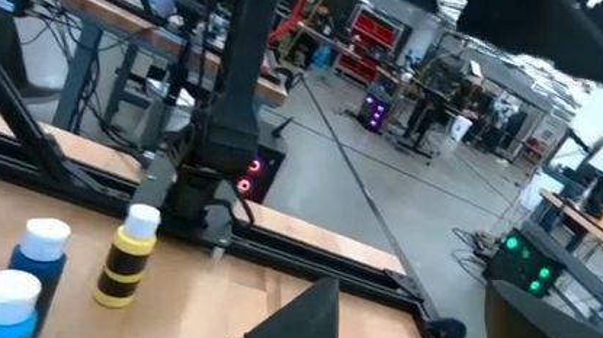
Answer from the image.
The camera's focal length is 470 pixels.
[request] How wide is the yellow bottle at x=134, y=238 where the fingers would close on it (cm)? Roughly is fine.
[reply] 3 centimetres
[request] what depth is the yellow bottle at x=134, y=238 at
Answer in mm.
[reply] 417 millimetres
